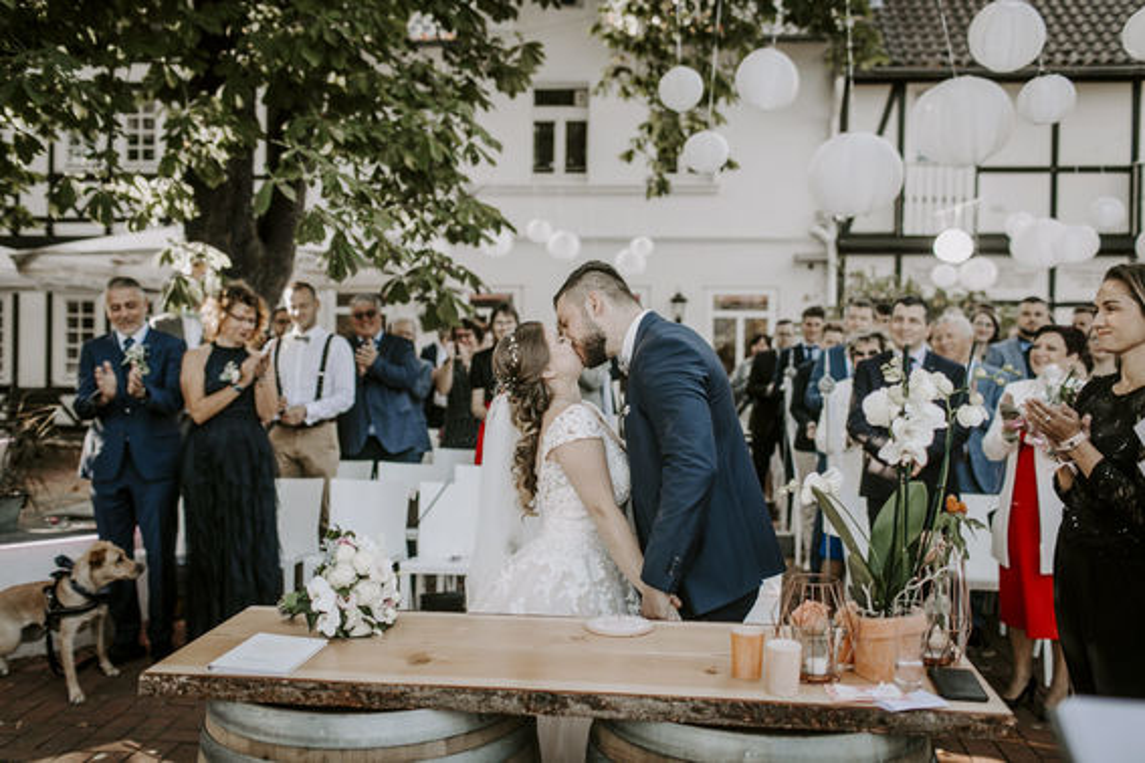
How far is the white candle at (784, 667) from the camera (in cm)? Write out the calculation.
Edges: (783, 637), (780, 696)
True span: about 12.6 cm
Span in pixels = sqrt((783 - 780)^2 + (696 - 637)^2) = 59 px
Focal length: about 890 px
Depth = focal length * true span / span in pixels = 890 * 12.6 / 59 = 190.1 cm
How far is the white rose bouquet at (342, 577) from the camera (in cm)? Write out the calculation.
Edges: (381, 548), (321, 636)
True span: about 27.7 cm
Span in pixels = sqrt((381 - 321)^2 + (636 - 548)^2) = 107 px
Depth = focal length * true span / span in pixels = 890 * 27.7 / 107 = 230.4 cm
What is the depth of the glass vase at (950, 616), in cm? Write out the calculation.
Edges: (951, 554), (947, 665)
True span: about 26.1 cm
Span in pixels = sqrt((951 - 947)^2 + (665 - 554)^2) = 111 px
Depth = focal length * true span / span in pixels = 890 * 26.1 / 111 = 209.3 cm
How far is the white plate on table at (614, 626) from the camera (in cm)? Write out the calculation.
Edges: (585, 626), (653, 626)
True span: about 18.0 cm
Span in pixels = 653 - 585 = 68 px
Depth = focal length * true span / span in pixels = 890 * 18.0 / 68 = 235.6 cm
